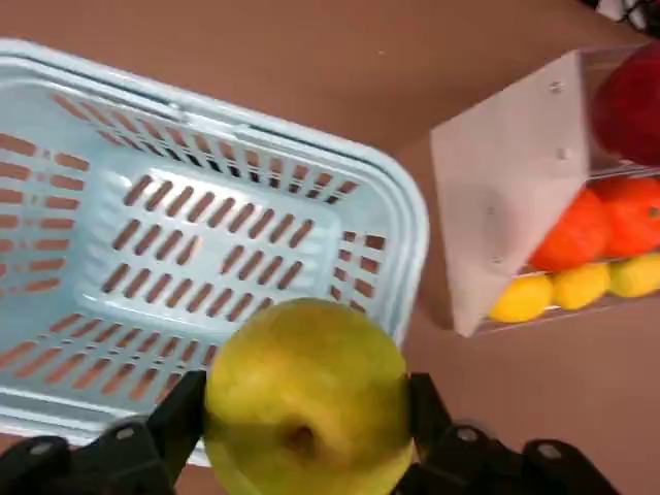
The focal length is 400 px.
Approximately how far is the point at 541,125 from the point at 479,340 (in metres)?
0.306

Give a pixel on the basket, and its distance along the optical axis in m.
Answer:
(154, 237), 0.414 m

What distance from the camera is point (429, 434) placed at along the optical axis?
11.1 centimetres

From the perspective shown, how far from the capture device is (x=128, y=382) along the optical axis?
30.5 centimetres

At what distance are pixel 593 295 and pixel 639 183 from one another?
0.112 metres

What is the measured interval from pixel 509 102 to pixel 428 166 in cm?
17.5

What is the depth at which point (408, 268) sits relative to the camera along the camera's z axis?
0.782ft

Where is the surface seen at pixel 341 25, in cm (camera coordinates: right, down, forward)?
(1.1, -24.8, 43.2)

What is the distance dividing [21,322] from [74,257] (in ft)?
0.276

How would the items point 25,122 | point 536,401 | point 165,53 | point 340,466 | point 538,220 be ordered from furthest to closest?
point 536,401 → point 165,53 → point 25,122 → point 538,220 → point 340,466

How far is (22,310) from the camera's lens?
1.156 feet

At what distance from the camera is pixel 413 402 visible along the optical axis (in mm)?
133

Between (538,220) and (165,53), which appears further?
(165,53)

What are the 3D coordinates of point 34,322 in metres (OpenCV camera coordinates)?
(-0.259, 0.060, 0.345)

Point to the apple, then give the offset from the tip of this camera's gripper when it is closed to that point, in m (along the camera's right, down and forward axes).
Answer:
(305, 398), offset (0.000, -0.006, -0.033)

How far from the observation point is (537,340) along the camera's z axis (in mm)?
508

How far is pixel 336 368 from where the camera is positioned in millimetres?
128

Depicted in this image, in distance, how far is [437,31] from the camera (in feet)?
1.485

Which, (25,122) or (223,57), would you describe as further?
(223,57)
